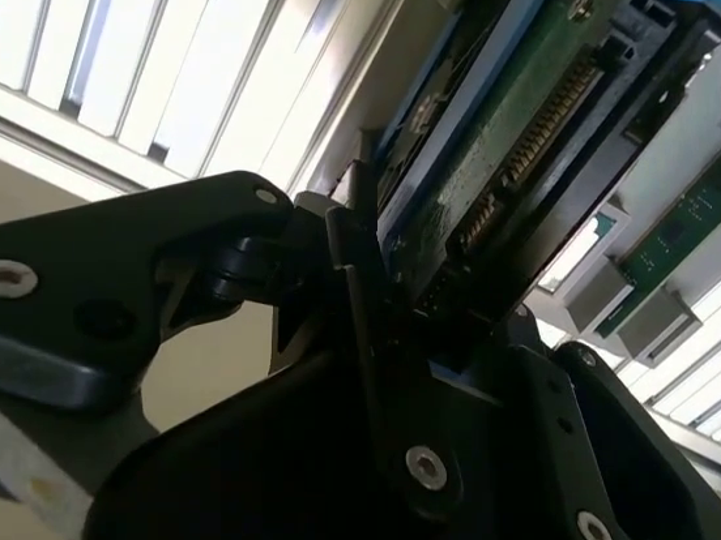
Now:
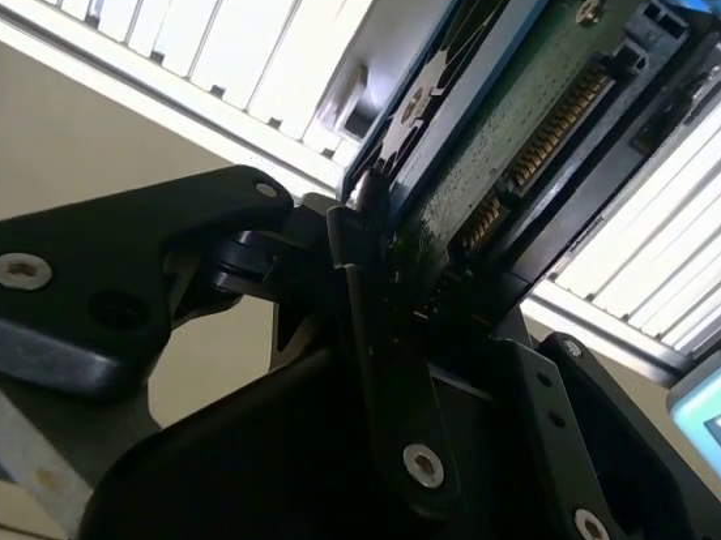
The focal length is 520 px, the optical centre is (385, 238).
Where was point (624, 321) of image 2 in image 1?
[691, 429]
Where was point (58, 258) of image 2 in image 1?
on the gripper
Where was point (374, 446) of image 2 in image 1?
on the gripper
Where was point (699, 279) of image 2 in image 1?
out of view
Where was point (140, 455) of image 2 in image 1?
on the gripper
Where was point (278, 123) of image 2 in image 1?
hidden
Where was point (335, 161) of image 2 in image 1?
hidden
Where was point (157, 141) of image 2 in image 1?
hidden
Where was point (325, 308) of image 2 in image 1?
on the gripper
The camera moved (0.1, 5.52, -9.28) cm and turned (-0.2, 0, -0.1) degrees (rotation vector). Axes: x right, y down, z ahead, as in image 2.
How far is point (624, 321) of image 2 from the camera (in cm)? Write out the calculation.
In image 1: (691, 429)
Lens distortion: small
With the camera's turn undone = (691, 429) rotated by (0.2, 0, 0.1) degrees = (690, 427)
Shift in y = 427 − 321 = 106 px
Pixels from centre = 427 − 238 = 189 px
Depth = (focal length × move down − pixels from centre × move ahead) / shift = (520 × 5.52 − 189 × (-9.28)) / 106 = (2870.4 − (-1753.92)) / 106 = 4624.32 / 106 = 43.6 cm
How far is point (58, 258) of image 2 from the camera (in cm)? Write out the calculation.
In image 1: it moves with the camera, so can't triangulate
Depth by eye ≈ 7.0 cm
